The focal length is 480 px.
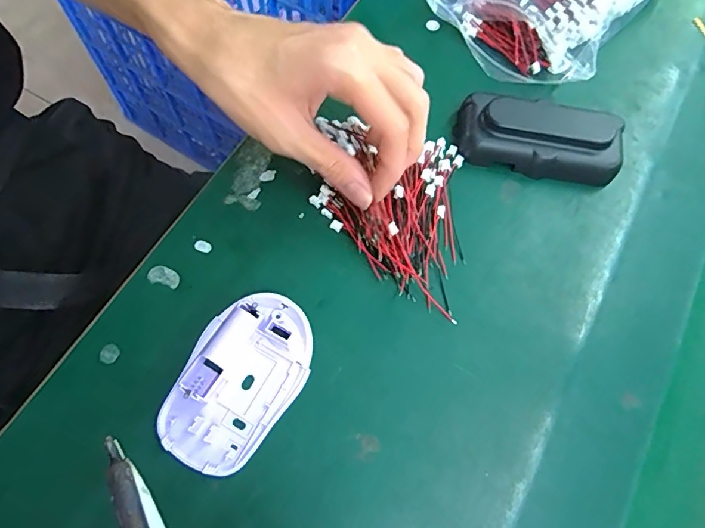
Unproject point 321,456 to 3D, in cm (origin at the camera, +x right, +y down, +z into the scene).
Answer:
(-1.6, 10.2, 25.4)

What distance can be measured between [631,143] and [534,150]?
0.278ft

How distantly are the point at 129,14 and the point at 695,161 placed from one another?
376mm

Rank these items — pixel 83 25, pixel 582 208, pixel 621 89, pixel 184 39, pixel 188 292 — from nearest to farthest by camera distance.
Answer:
pixel 184 39, pixel 188 292, pixel 582 208, pixel 621 89, pixel 83 25

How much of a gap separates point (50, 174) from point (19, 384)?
6.19 inches

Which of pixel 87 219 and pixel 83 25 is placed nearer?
pixel 87 219

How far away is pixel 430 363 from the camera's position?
10.82 inches

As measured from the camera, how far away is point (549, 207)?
1.048ft

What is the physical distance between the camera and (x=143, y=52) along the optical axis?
856mm

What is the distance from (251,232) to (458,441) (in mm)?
174

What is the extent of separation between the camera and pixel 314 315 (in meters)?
0.281

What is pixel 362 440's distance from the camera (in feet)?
0.844

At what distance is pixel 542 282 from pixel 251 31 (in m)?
0.218

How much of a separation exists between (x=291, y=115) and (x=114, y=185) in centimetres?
22.5

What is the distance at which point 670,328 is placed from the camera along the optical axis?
289 mm

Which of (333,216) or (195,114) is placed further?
(195,114)

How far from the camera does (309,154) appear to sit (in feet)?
0.864

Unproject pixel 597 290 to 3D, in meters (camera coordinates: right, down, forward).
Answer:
(0.150, 0.016, 0.293)

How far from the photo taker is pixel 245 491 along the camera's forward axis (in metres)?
0.244

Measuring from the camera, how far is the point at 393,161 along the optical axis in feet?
0.832

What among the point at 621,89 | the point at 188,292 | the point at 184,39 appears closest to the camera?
the point at 184,39

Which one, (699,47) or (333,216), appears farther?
(699,47)

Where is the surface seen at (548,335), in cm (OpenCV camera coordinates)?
(11.5, 4.2, 28.2)
